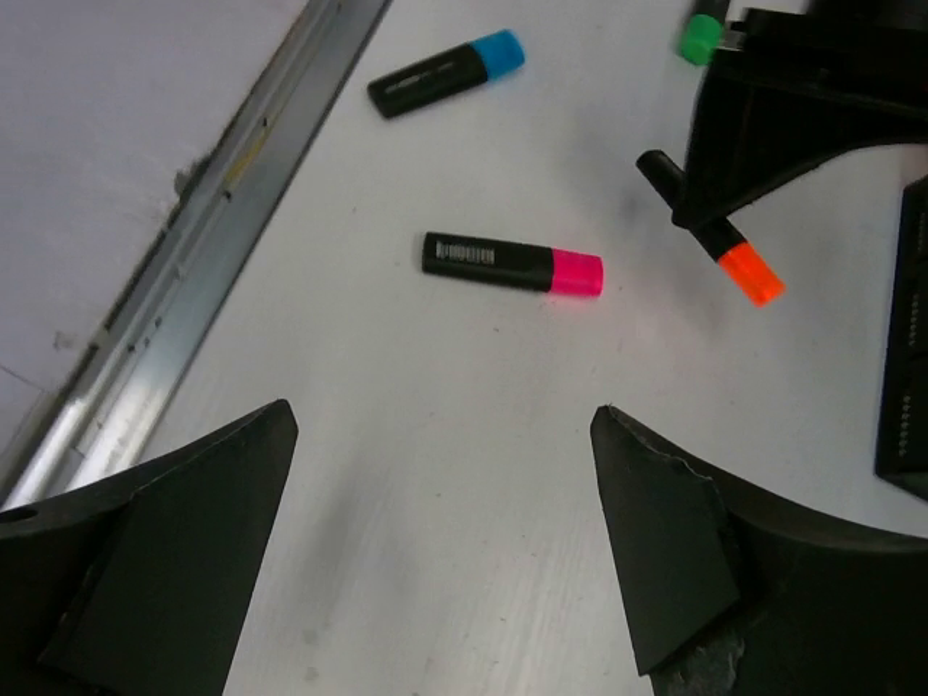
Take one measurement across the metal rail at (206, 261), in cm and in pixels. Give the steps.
True span ≈ 4.3 cm
Edge pixels: (163, 235), (235, 278)
Span in pixels = √((235 - 163)² + (278 - 235)²) = 84 px
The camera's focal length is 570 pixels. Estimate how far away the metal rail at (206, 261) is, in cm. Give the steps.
Depth = focal length × true span / span in pixels = 570 × 4.3 / 84 = 29.2 cm
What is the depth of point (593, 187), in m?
0.37
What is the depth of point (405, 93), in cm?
33.8
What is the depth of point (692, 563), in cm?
8.7
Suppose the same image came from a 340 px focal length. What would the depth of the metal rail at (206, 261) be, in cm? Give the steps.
Depth = focal length × true span / span in pixels = 340 × 4.3 / 84 = 17.4 cm
